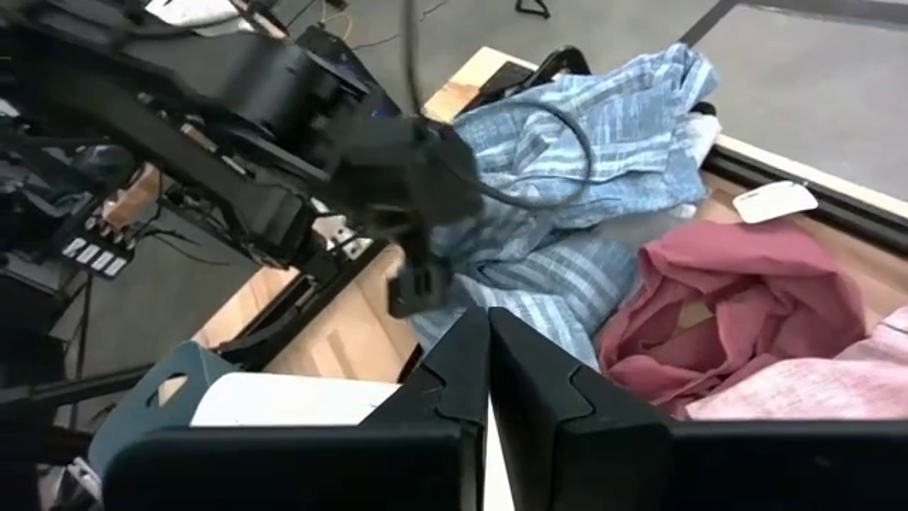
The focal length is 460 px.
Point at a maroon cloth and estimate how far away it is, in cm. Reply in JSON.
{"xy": [724, 298], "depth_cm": 34.3}
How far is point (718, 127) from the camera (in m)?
0.413
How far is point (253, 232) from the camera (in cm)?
52.1
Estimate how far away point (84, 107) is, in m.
0.366
